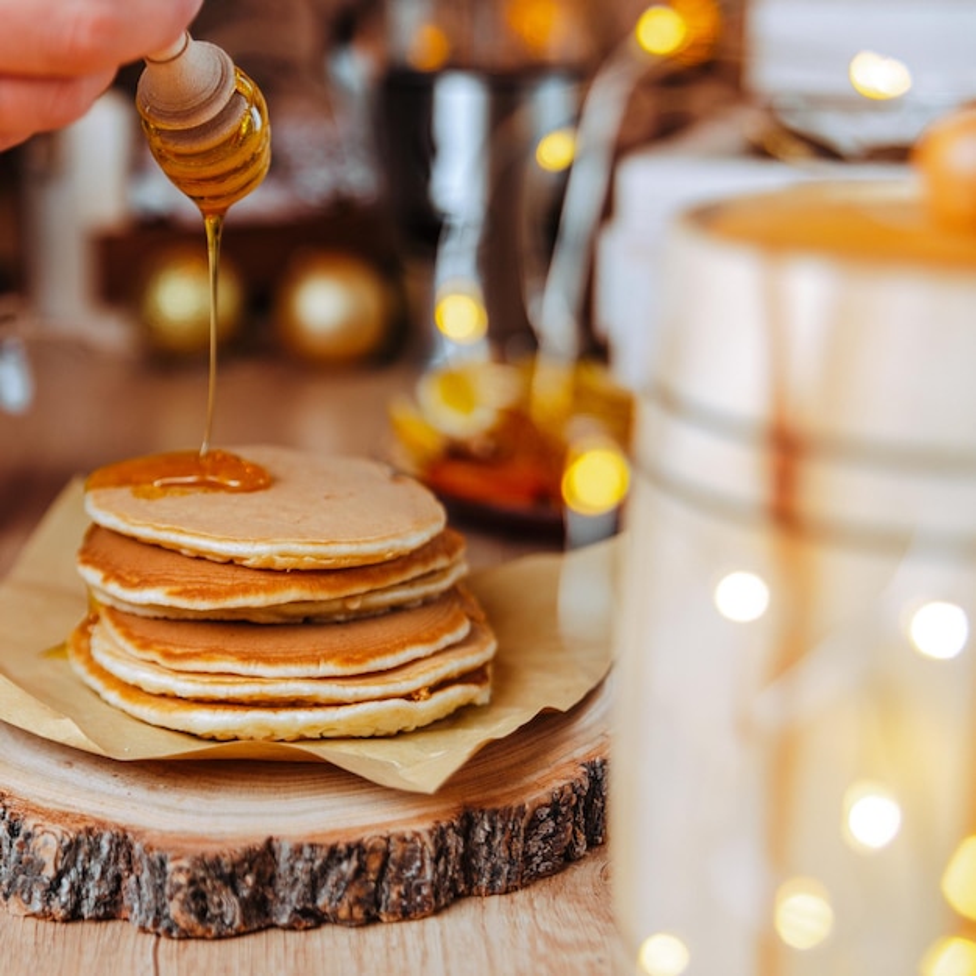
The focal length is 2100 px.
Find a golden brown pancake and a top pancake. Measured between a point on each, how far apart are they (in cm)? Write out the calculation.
Golden brown pancake: pixel (281, 714), depth ≈ 54.7 cm
Top pancake: pixel (284, 515), depth ≈ 57.7 cm
Offset in the image plane ≈ 5.2 cm
Depth offset = 57.7 − 54.7 = 3.0 cm
Total distance = √(offset in the image plane² + depth offset²) = √(5.2² + 3.0²) = 6.0 cm
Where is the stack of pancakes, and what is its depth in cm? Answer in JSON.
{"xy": [281, 605], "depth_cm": 56.3}
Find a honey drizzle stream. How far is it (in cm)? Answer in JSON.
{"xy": [212, 273], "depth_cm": 58.5}
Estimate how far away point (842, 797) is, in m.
0.412
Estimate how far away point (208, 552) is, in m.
0.558
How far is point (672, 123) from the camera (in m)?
1.336
